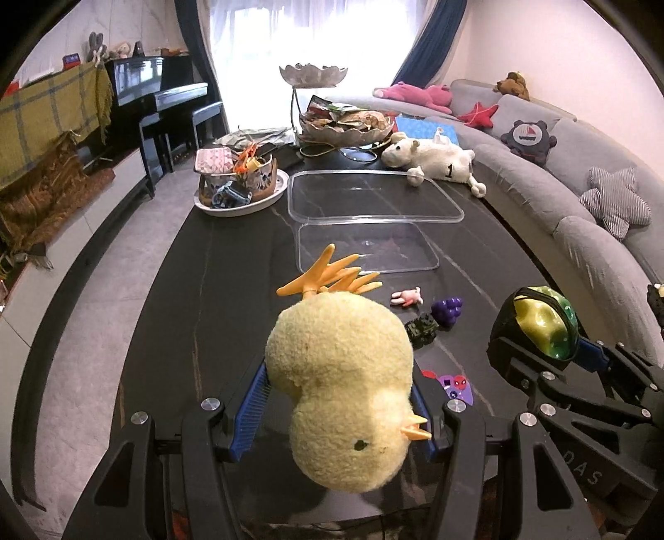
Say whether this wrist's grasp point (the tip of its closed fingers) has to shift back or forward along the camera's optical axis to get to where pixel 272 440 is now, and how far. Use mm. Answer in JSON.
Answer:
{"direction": "forward", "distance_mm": 76}

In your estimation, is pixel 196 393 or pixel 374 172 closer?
pixel 196 393

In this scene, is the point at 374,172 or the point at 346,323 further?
the point at 374,172

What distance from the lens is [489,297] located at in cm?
33.8

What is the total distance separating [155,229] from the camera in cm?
114.8

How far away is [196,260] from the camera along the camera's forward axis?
368 millimetres

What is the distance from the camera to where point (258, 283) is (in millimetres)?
340

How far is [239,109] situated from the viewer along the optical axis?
206.1 centimetres

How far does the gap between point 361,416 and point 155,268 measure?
1.201m

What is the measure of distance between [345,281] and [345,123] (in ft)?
2.069

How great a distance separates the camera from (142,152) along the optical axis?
115.3 cm

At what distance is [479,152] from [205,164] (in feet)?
4.343

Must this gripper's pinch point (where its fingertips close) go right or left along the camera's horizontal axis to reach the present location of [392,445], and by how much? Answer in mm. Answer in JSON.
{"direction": "right", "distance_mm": 18}

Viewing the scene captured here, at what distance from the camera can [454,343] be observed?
28.4 cm

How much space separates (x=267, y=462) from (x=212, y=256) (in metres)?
0.309

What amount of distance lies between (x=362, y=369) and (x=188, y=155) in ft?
8.913

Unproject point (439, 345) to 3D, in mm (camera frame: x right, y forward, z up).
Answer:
(128, 283, -67)

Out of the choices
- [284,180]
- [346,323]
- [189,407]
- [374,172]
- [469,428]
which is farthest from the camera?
[284,180]

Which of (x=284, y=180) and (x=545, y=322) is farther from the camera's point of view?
(x=284, y=180)

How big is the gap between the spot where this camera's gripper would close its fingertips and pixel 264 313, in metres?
0.195

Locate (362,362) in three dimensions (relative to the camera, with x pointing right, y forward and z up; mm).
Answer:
(9, 79, -23)

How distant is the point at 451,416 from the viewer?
0.069 m

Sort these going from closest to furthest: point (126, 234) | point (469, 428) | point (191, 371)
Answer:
point (469, 428) → point (191, 371) → point (126, 234)

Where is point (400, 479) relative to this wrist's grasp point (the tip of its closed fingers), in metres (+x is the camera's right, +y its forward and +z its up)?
(0.062, 0.051, -0.140)

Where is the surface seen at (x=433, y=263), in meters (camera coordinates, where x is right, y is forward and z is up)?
(0.158, 0.380, 0.039)

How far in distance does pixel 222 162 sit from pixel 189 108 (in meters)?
1.954

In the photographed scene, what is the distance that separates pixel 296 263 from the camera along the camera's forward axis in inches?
14.45
